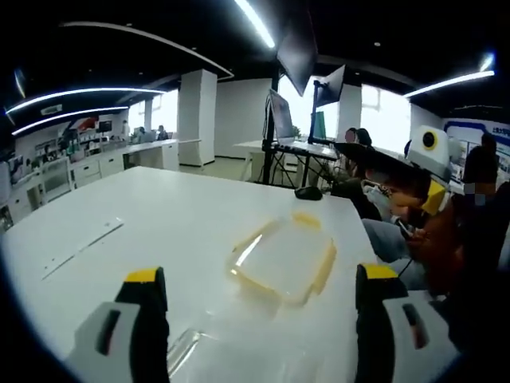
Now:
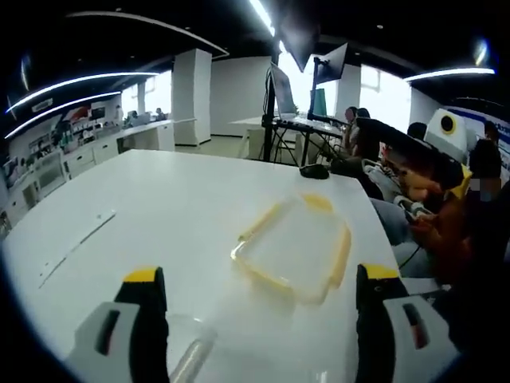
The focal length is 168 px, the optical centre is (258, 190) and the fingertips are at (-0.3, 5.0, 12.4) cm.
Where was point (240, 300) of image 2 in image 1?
[232, 301]
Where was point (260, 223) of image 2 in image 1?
[253, 238]
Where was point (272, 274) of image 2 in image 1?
[261, 280]
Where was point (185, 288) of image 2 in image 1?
[183, 289]
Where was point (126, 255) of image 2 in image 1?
[130, 259]
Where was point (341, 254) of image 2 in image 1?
[324, 266]
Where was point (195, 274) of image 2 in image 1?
[193, 278]
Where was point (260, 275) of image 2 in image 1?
[250, 281]
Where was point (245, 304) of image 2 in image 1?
[236, 305]
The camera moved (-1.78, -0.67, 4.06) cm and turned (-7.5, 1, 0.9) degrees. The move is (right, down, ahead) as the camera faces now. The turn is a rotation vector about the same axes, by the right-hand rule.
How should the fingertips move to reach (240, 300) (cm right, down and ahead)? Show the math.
Same point in image 1: (232, 301)
Lens distortion: large, but it has little effect on this depth
With the camera's turn undone = (232, 301) rotated by (7.5, -1, -0.9) degrees = (232, 272)
Shift in y = 272 - 300 = -28 px
Pixels from centre = 272 - 190 = 82 px
Depth = (focal length * move down - pixels from centre * move ahead) / shift = (168 * (-0.67) - 82 * 4.06) / (-28) = (-112.56 - 332.92) / (-28) = -445.48 / (-28) = 15.9 cm
Right of the camera: about -2.0 cm
Down from the camera: about 12.3 cm
Offset = (right, down, depth) - fingertips = (-2.0, 12.3, 15.9) - (-0.3, 5.0, 12.4) = (-1.7, 7.3, 3.5) cm
Between the fingers? no
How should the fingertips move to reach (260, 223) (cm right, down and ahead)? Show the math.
Same point in image 1: (253, 238)
Lens distortion: small
With the camera's turn undone = (253, 238) rotated by (7.5, -1, -0.9) degrees = (251, 215)
Shift in x = 251 - 260 = -9 px, too small to triangulate
Depth: about 28.5 cm
Right of the camera: about 0.5 cm
Down from the camera: about 5.6 cm
Offset = (right, down, depth) - fingertips = (0.5, 5.6, 28.5) - (-0.3, 5.0, 12.4) = (0.8, 0.6, 16.1) cm
Between the fingers? no
